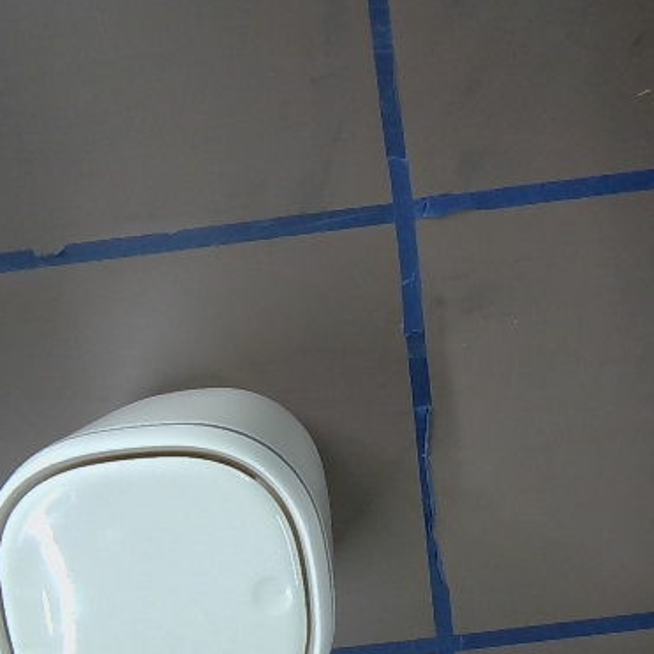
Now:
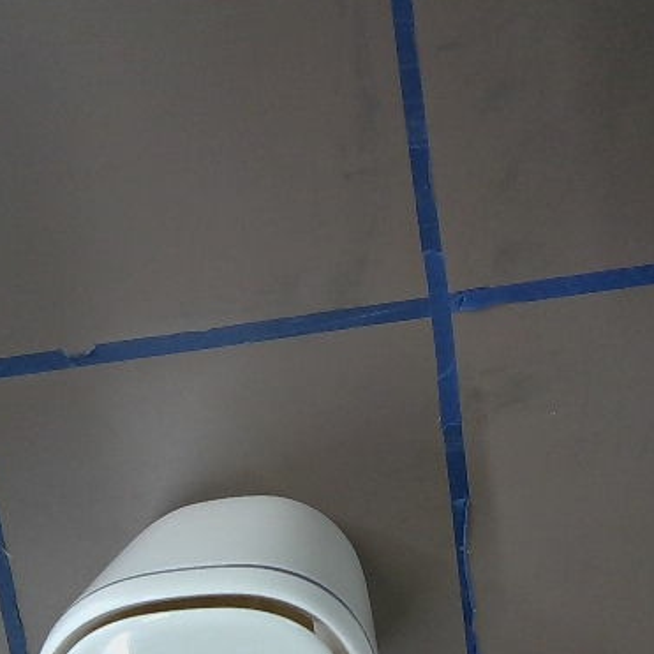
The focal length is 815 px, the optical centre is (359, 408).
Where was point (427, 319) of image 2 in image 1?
[391, 225]
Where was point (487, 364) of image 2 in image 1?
[449, 270]
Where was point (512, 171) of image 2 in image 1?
[475, 78]
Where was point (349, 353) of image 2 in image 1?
[314, 257]
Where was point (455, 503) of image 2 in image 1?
[417, 409]
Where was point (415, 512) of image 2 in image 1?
[377, 417]
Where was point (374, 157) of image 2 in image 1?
[340, 62]
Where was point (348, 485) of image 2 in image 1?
[312, 389]
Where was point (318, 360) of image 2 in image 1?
[283, 263]
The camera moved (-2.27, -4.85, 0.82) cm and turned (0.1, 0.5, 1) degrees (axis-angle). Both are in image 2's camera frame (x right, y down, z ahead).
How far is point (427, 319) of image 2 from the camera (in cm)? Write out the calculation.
Same point in image 1: (391, 225)
Lens distortion: small
Without the rotation = (391, 225) rotated by (-0.1, -0.5, -1) degrees = (381, 226)
Disparity in y = 226 - 319 = -93 px
Pixels from centre = 226 - 408 = -182 px
Depth = (focal length * move down - pixels from centre * move ahead) / disparity = (815 * (-4.85) - (-182) * 0.82) / (-93) = (-3952.75 - (-149.24)) / (-93) = -3803.51 / (-93) = 40.9 cm
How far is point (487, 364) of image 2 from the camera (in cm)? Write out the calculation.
Same point in image 1: (449, 270)
Lens distortion: small
Without the rotation = (449, 270) rotated by (-0.1, -0.5, -1) degrees = (439, 270)
Disparity in y = 270 - 364 = -94 px
Pixels from centre = 270 - 408 = -138 px
Depth = (focal length * move down - pixels from centre * move ahead) / disparity = (815 * (-4.85) - (-138) * 0.82) / (-94) = (-3952.75 - (-113.16)) / (-94) = -3839.59 / (-94) = 40.8 cm
